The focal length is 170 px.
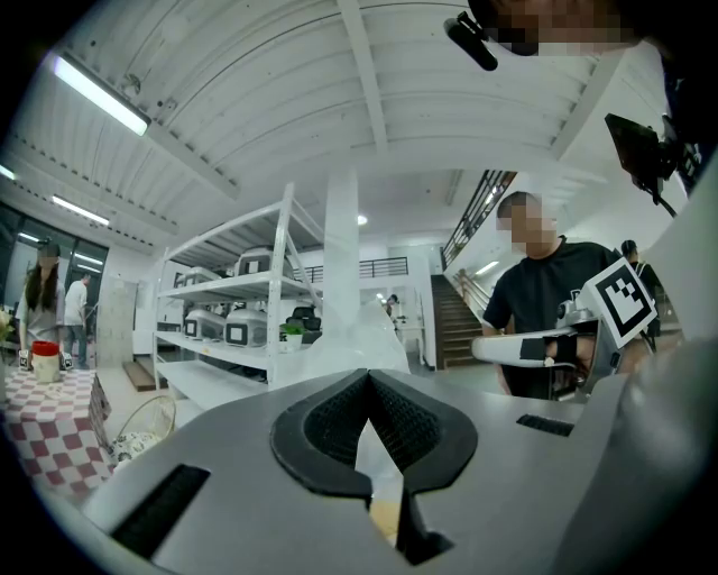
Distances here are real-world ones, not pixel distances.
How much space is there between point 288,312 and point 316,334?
384.4cm

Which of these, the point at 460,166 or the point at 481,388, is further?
the point at 481,388

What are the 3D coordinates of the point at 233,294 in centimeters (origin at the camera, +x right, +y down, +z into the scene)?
(-116.2, 7.8, 130.9)

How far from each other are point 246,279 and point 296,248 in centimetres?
73.9

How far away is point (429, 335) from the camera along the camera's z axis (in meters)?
2.926

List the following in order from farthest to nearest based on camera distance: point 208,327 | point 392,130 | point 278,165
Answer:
1. point 278,165
2. point 392,130
3. point 208,327

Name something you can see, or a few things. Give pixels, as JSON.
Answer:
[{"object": "film", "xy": [356, 332]}]

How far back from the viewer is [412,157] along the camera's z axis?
1.364 meters

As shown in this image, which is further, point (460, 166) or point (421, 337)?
point (421, 337)

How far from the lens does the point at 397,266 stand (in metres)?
7.106

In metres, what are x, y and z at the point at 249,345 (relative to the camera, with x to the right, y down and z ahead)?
(-0.741, 0.387, 0.954)

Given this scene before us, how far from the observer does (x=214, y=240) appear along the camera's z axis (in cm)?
112.6

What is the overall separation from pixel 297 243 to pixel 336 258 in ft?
1.384

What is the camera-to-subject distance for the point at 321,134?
1282 mm

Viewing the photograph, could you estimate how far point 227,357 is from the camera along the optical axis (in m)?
0.744

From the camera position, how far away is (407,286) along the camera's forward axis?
6.748 meters

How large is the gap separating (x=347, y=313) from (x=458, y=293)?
515.2 cm

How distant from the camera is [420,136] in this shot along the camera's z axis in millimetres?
1305
